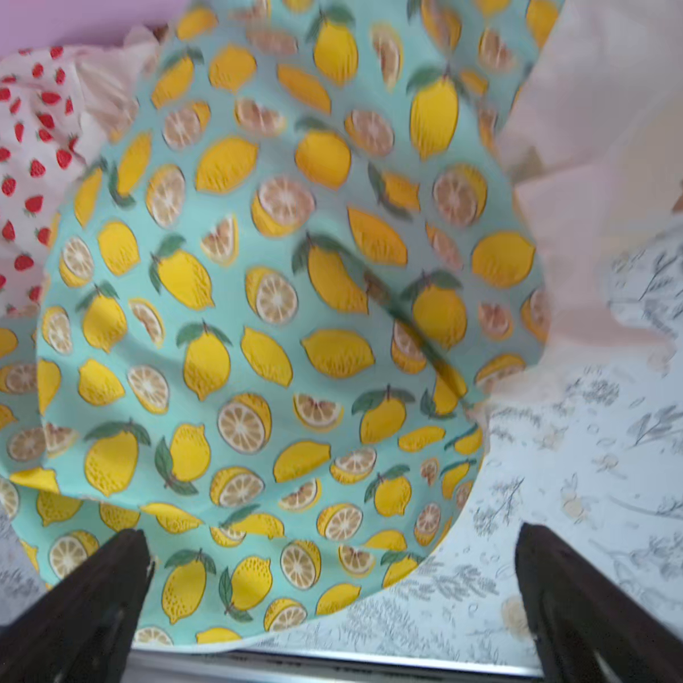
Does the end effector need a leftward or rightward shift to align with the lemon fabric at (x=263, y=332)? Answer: Left.
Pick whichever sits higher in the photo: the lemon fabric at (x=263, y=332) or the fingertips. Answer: The lemon fabric at (x=263, y=332).
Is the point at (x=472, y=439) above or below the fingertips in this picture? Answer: Above.
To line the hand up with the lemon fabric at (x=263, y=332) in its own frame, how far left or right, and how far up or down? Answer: 2.5 centimetres left; 2.9 centimetres up.
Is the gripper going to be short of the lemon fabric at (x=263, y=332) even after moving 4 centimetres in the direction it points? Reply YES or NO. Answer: YES
